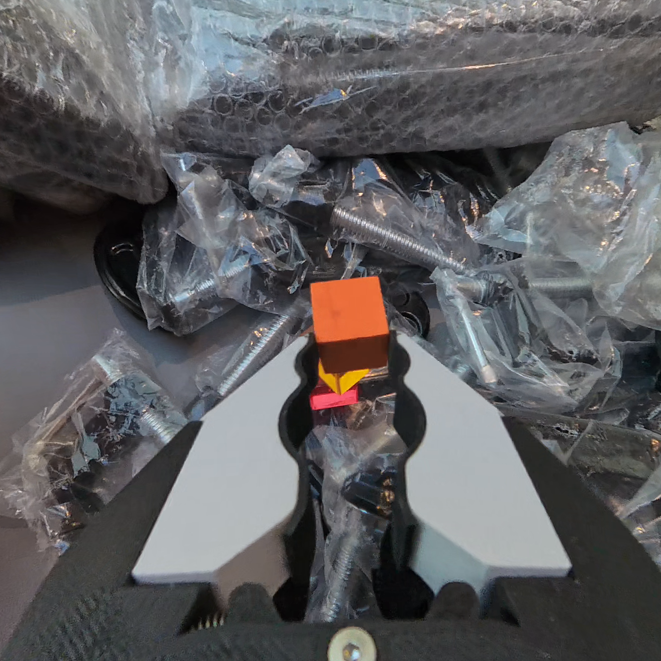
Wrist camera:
Point column 242, row 630 appears at a camera distance of 5.0 cm.
The camera is separated from point column 260, row 150 by 23.7 cm.
The depth of point column 354, row 16 is 21.4 cm.
From where the picture was taken, point column 259, row 1 is about 22.7 cm away.
